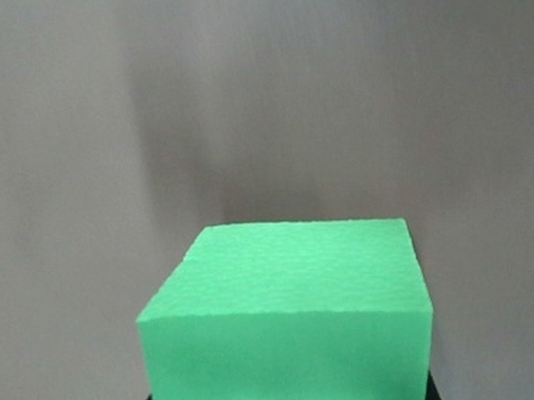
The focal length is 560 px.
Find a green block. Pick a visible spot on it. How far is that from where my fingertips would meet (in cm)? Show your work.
Where the fingertips would meet: pixel (301, 396), depth ≈ 16.4 cm
Green block: pixel (285, 337), depth ≈ 11.0 cm
Forward = object depth − fingertip depth = 11.0 − 16.4 = -5.4 cm
Right of the fingertips ≈ 0.0 cm
Down from the fingertips ≈ -3.2 cm
Distance = √(forward² + right² + down²) = √((-5.4)² + 0.0² + (-3.2)²) = 6.3 cm
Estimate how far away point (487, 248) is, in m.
0.19
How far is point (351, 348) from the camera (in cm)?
11.0
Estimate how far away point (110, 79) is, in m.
0.19
